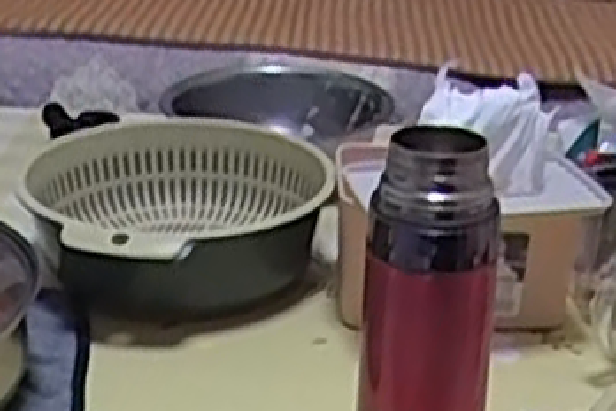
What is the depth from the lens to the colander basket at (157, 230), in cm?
88.5
